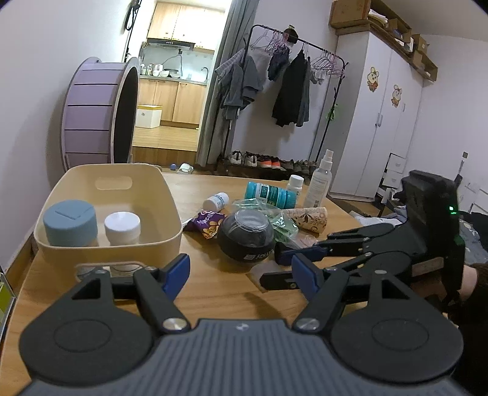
### If a background remover erased everything farther away than the nearer of the ball and the blue-grey jar seen at (69,222), would the ball be erased?
yes

### If a robot cleared objects in order of distance from the camera, farthest first, would the ball be cleared before the white jar seen at (122,225)?
yes

### When the purple snack pack and the spray bottle seen at (319,180) are slid together sideways, which edge of the purple snack pack makes contact, right or left?
right

### In the camera's image, would moving the purple snack pack straight to the right head it toward the spray bottle seen at (319,180)?
yes

### Which way, left or right, should the blue-grey jar seen at (69,222) be pushed, as seen from the camera, to bring it to the middle of the picture?
right

### Which direction of camera yaw, left or right, would take the blue-grey jar seen at (69,222) farther from the middle of the image?
right

